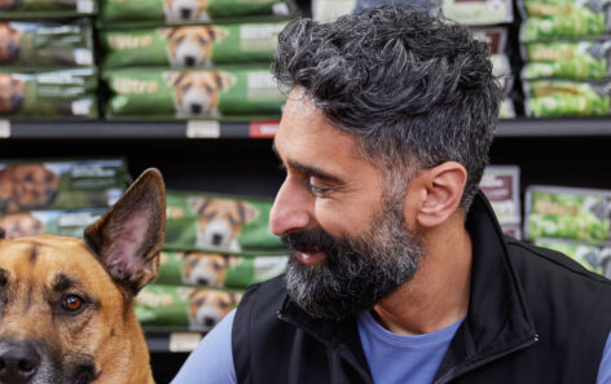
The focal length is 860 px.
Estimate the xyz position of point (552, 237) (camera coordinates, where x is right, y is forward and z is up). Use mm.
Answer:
(759, 2767, -144)

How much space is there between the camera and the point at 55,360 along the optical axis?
1376 millimetres

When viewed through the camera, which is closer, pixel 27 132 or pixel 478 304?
pixel 478 304

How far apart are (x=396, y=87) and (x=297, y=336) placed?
18.8 inches

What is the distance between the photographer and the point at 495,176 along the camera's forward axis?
8.97 feet

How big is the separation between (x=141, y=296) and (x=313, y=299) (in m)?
1.19

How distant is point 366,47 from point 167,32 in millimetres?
1343

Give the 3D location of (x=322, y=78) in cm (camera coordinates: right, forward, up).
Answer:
(3, 141, 18)

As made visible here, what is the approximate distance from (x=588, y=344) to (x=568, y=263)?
0.24m

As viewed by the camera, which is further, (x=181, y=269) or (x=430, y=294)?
(x=181, y=269)

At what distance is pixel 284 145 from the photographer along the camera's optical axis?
4.78 feet

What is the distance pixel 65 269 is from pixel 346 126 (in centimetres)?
56

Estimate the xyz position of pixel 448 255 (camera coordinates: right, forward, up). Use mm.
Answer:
(250, 1549, -113)

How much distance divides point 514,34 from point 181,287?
1372 mm

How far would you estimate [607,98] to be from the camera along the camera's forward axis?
2721 mm

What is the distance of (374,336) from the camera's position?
1563 mm

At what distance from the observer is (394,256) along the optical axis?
146 cm

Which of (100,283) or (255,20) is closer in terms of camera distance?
(100,283)

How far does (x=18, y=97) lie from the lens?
2494 millimetres

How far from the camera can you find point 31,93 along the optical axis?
2.50 m

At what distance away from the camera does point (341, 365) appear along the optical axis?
4.94ft
